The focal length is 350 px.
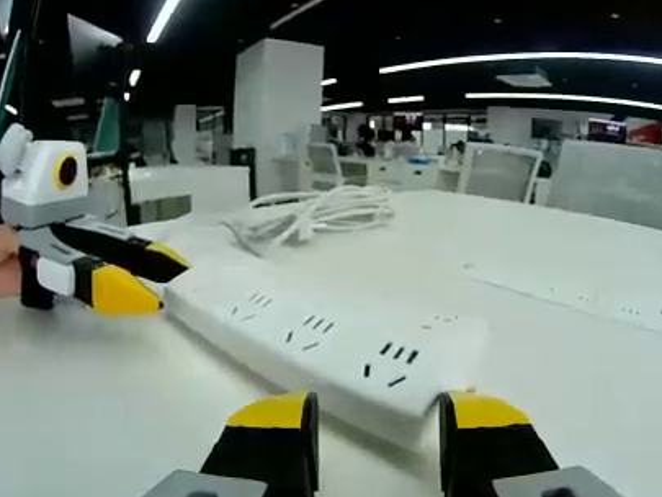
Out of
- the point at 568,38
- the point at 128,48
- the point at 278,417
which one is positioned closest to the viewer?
the point at 278,417

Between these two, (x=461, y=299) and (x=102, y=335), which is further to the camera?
(x=461, y=299)

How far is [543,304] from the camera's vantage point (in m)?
0.239

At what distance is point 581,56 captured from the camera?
3.040 m

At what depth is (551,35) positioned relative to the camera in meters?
2.953

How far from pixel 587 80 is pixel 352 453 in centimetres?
555.5

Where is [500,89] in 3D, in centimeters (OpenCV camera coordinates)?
(246.4, -240.1, 429.0)

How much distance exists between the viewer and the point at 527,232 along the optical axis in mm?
470

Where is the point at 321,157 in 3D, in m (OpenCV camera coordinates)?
(-0.109, -0.895, 3.339)

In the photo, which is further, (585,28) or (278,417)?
(585,28)

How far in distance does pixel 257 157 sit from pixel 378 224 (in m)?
4.229

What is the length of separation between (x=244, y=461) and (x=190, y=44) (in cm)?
576.3

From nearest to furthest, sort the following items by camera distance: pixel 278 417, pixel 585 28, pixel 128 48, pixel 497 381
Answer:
1. pixel 278 417
2. pixel 497 381
3. pixel 128 48
4. pixel 585 28

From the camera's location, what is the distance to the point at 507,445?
67 millimetres

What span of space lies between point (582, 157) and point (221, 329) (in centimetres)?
106.4

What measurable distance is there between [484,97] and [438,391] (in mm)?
5392

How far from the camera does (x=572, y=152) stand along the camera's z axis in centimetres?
83.4

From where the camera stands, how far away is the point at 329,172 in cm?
325.9

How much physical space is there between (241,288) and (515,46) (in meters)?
4.996

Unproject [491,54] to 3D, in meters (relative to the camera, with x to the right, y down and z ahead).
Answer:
(2.138, -2.719, 3.864)

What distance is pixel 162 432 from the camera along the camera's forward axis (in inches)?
5.13

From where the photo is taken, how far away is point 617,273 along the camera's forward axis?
0.942ft

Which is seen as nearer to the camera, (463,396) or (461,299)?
(463,396)
